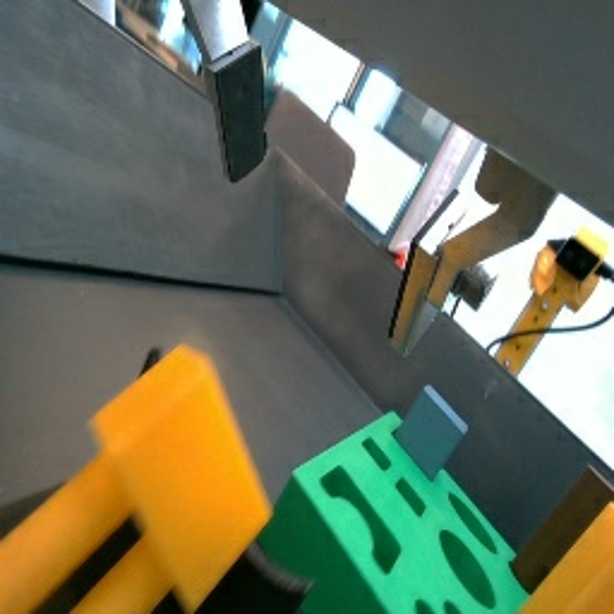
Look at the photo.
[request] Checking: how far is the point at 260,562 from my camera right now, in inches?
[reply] Approx. 7 in.
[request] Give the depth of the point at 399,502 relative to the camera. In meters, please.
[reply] Approx. 0.31 m.
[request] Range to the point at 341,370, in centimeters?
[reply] Approx. 58 cm.
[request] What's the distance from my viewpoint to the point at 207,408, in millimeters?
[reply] Approx. 138 mm.
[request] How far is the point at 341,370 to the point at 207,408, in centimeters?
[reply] Approx. 46 cm.
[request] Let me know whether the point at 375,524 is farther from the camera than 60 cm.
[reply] No.
